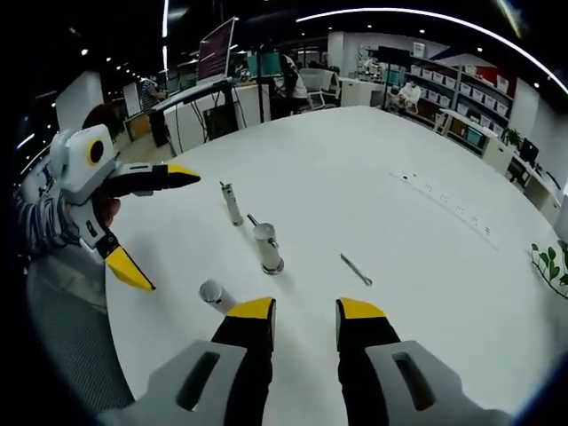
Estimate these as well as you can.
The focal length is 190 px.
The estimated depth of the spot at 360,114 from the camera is six hundred seventy-six millimetres.
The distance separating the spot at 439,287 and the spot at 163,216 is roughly four hundred thirty-three millimetres.
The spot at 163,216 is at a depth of two hundred seventy-one millimetres.
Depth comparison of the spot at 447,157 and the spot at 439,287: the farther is the spot at 447,157.
